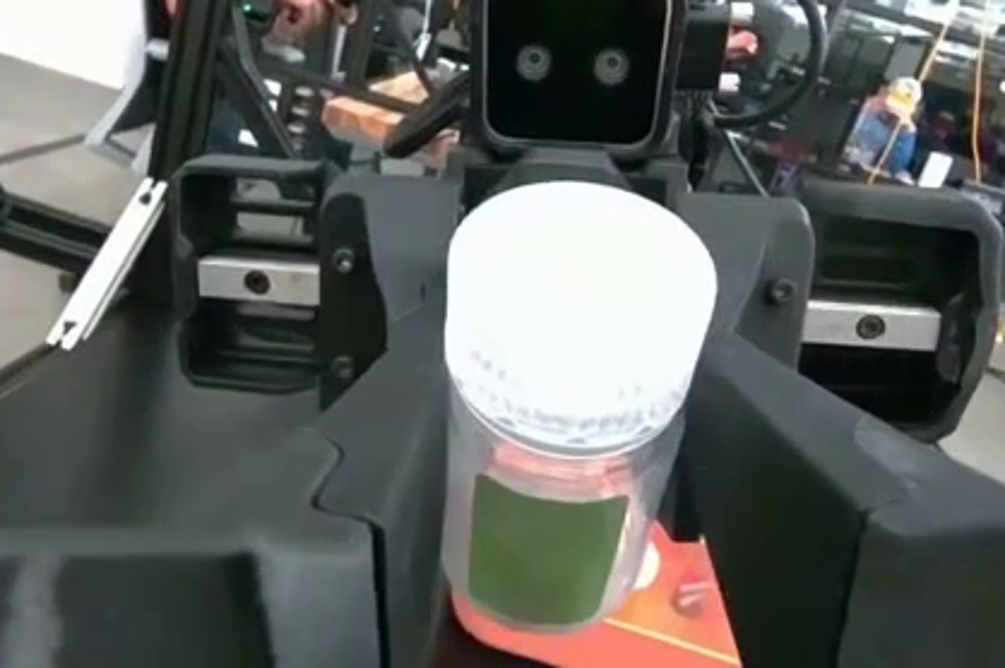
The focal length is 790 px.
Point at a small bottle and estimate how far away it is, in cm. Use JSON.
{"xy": [580, 263], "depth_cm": 8.4}
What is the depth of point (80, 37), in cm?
393.2
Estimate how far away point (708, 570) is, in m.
0.472
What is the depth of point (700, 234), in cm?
14.1
